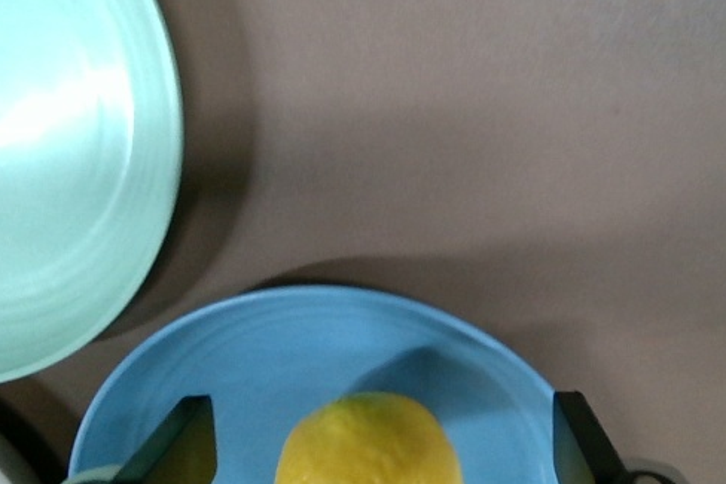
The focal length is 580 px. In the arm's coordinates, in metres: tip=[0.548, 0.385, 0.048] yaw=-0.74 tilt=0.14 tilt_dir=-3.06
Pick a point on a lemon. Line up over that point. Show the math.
Lemon: at (372, 477)
Going straight down, the gripper lands at: (400, 343)
Error right in the picture: about -0.004 m
Error up in the picture: about -0.022 m
Picture right, in the arm's axes = (cos(yaw), sin(yaw)) = (cos(-0.74), sin(-0.74)) = (0.738, -0.674)
Picture up, in the arm's axes = (-sin(yaw), cos(yaw)) = (0.674, 0.738)
Move = error right * picture right + error up * picture up = -0.004 * (0.738, -0.674) + (-0.022) * (0.674, 0.738) = (-0.018, -0.014) m
Goal = tip + move = (0.548, 0.385) + (-0.018, -0.014) = (0.530, 0.371) m
Length of the move = sqrt((-0.018)^2 + (-0.014)^2) = 0.023 m
Lined up before moving (within 0.02 m)? 0.023 >= 0.02, so no
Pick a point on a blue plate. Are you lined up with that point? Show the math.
Blue plate: at (243, 353)
Going straight down, the gripper lands at: (400, 343)
Error right in the picture: about -0.057 m
Error up in the picture: about -0.007 m
Picture right, in the arm's axes = (cos(yaw), sin(yaw)) = (cos(-0.74), sin(-0.74)) = (0.738, -0.674)
Picture up, in the arm's axes = (-sin(yaw), cos(yaw)) = (0.674, 0.738)
Move = error right * picture right + error up * picture up = -0.057 * (0.738, -0.674) + (-0.007) * (0.674, 0.738) = (-0.047, 0.033) m
Goal = tip + move = (0.548, 0.385) + (-0.047, 0.033) = (0.501, 0.418) m
Length of the move = sqrt((-0.047)^2 + 0.033^2) = 0.057 m
Lined up (within 0.02 m)? 0.057 >= 0.02, so no
